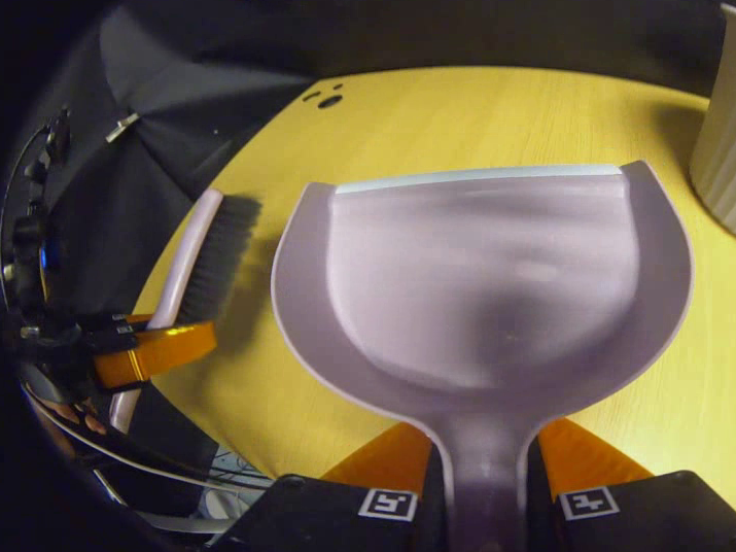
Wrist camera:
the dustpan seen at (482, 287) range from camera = 6 inches.
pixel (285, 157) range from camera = 17 inches.
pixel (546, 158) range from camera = 11 inches.
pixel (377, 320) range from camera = 7 inches.
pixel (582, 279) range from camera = 5 inches.
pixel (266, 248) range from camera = 14 inches.
